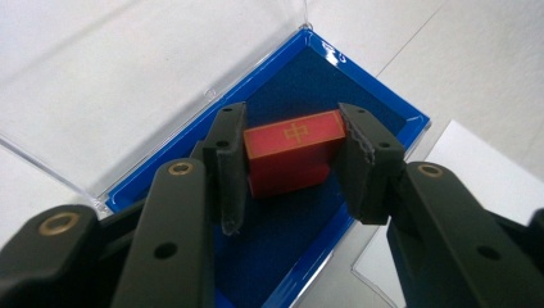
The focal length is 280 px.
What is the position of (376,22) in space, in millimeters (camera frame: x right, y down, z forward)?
(69, -87, 183)

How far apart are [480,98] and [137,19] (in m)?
0.213

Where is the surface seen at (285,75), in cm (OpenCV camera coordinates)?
(0.7, -4.1, 14.4)

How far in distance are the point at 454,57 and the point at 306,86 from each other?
0.110m

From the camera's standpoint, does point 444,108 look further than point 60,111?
Yes

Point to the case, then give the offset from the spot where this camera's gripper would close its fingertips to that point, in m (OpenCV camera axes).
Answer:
(390, 108), offset (0.056, -0.019, 0.035)

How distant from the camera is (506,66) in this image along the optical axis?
0.180 meters

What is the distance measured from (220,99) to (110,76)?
69 mm

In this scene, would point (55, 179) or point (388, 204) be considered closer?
point (388, 204)

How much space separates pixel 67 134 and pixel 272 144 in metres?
0.113

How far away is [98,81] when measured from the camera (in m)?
0.151

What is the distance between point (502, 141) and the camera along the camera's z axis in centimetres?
15.8

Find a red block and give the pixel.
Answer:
[289,157]

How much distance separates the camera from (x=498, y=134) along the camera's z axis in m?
0.160

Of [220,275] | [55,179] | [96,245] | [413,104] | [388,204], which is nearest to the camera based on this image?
[96,245]

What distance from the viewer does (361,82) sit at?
5.80 inches

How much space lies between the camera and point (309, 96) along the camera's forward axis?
141 mm

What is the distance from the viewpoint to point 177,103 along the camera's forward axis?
150 mm

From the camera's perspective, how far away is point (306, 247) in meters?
0.114
